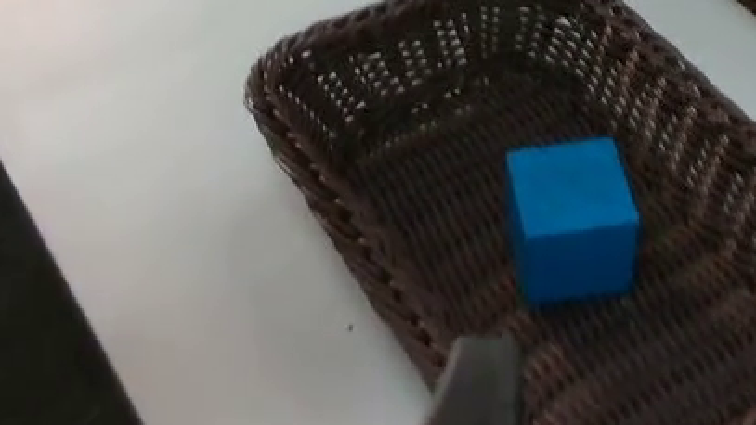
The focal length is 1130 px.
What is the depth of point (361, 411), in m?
0.48
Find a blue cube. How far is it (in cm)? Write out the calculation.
Pixel: (573, 210)
Opposite edges: (563, 145), (584, 297)
Span in pixels = sqrt((584 - 563)^2 + (297 - 145)^2) = 153 px
Real span: about 6.8 cm
Depth = focal length * real span / span in pixels = 1130 * 6.8 / 153 = 50.2 cm
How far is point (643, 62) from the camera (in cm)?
55.0
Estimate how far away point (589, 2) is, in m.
0.58
